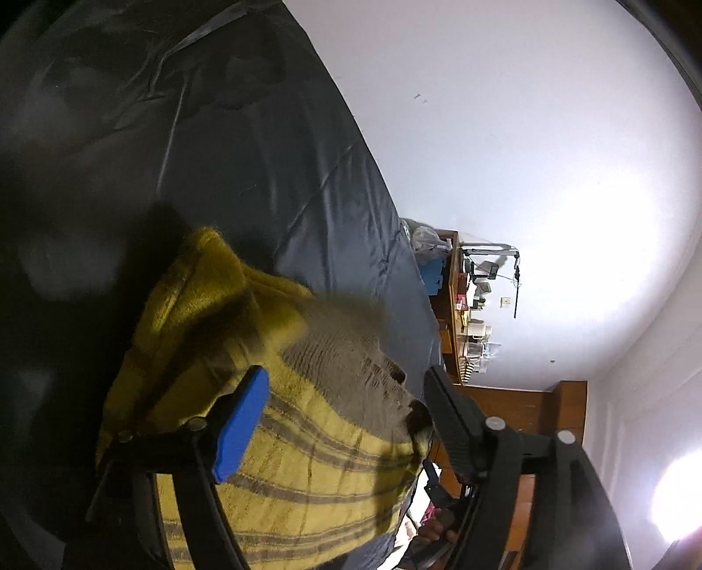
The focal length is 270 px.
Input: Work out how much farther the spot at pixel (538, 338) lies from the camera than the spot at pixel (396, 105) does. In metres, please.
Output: 1.24
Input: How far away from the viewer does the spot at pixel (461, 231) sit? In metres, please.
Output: 1.67
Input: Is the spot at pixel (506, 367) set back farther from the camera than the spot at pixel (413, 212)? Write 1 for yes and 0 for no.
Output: 1
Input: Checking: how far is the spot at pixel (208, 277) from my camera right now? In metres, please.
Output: 0.11
